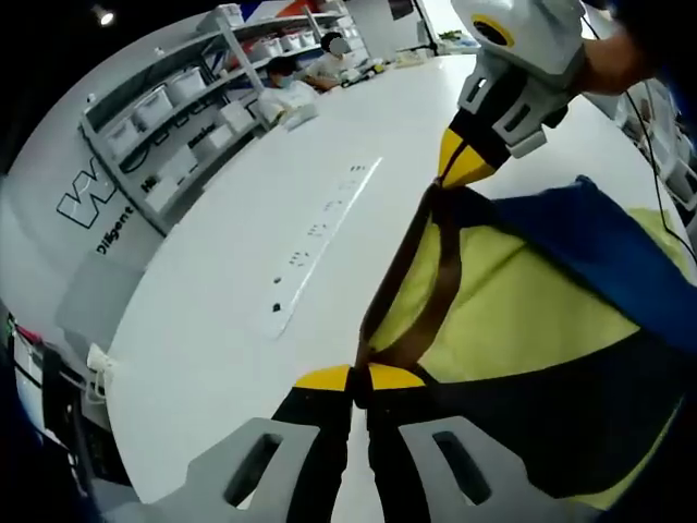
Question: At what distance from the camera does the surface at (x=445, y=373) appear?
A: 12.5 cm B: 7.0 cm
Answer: A

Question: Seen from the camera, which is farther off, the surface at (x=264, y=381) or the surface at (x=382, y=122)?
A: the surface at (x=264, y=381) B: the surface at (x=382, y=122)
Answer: B

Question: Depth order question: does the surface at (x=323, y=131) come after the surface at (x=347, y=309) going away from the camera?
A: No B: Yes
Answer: B

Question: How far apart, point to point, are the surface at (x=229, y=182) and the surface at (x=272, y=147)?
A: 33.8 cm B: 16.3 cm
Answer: B

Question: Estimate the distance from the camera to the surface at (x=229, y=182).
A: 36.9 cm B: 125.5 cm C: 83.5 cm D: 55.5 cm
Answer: D

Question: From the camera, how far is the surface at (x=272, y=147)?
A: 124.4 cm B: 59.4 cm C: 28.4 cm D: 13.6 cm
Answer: B

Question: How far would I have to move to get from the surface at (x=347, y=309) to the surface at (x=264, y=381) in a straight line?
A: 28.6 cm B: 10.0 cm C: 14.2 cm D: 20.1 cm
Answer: B

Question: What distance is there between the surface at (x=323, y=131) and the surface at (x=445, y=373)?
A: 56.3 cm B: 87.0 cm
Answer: A

